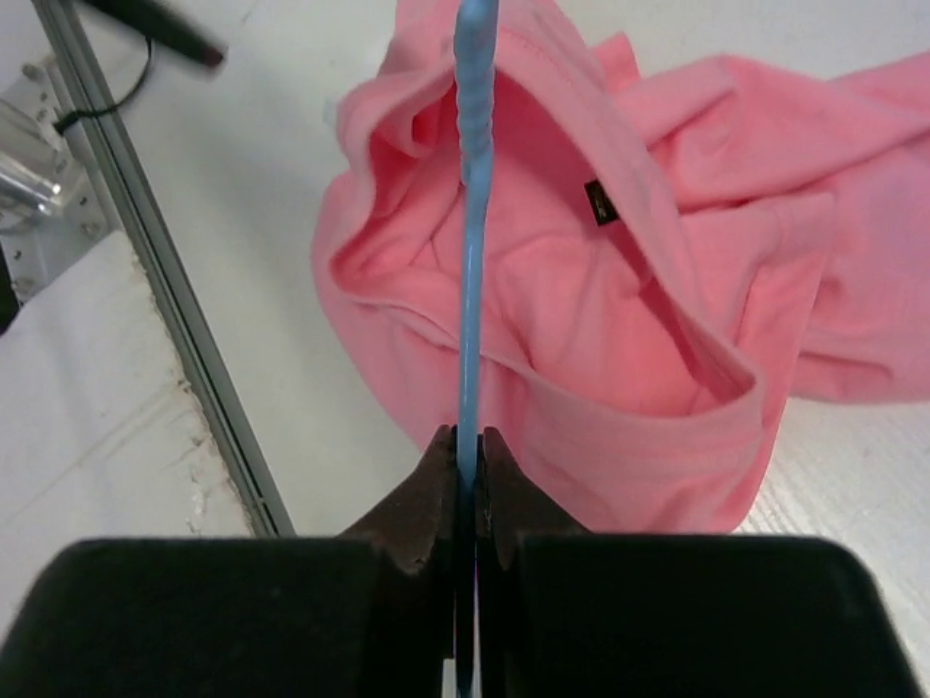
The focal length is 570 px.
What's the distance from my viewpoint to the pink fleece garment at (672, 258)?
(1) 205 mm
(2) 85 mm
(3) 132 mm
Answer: (1) 205 mm
